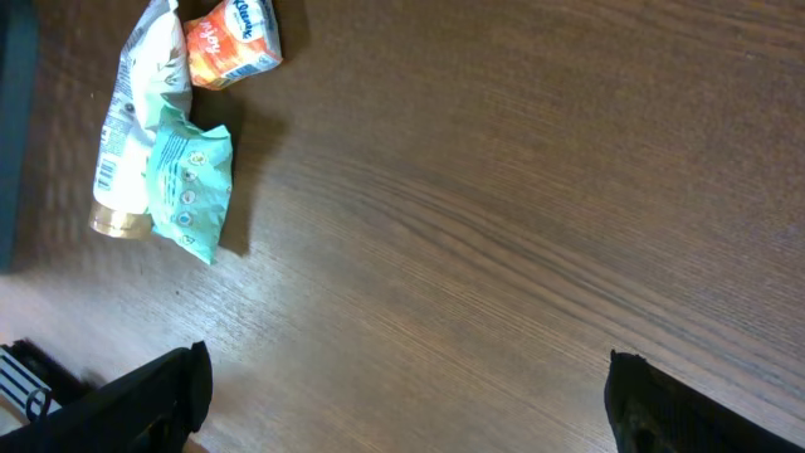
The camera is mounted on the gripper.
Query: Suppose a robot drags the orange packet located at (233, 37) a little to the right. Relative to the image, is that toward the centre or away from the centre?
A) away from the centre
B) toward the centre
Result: B) toward the centre
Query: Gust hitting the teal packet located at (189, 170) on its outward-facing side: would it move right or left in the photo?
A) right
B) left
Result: A) right
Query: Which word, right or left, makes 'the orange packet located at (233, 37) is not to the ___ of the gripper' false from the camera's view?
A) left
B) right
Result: A) left
